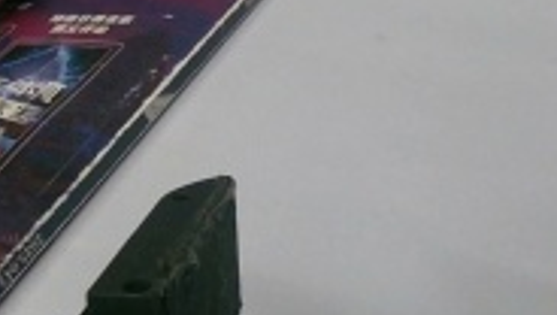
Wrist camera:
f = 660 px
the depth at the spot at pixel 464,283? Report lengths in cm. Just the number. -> 15
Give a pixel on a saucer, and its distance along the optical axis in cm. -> no saucer visible
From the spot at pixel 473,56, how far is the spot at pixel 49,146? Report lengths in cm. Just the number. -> 13
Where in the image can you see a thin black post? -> not visible
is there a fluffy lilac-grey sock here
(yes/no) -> no
